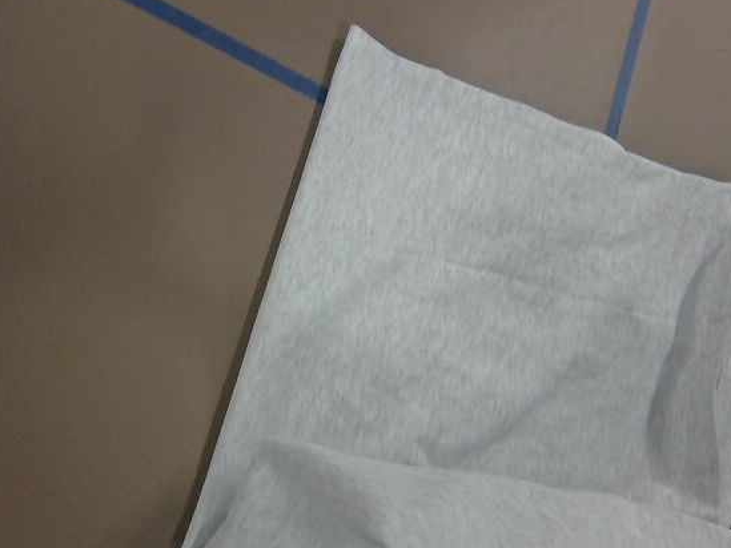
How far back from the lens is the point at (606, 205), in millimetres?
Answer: Looks like 406 millimetres.
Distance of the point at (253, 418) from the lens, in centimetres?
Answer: The point at (253, 418) sits about 31.4 centimetres away.
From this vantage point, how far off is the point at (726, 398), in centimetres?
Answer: Around 42.1 centimetres.
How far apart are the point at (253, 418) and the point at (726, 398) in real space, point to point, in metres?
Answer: 0.318 metres or so.
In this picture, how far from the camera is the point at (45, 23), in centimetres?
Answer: Close to 30.5 centimetres.
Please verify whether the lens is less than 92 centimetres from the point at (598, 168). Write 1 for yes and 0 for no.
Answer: 1
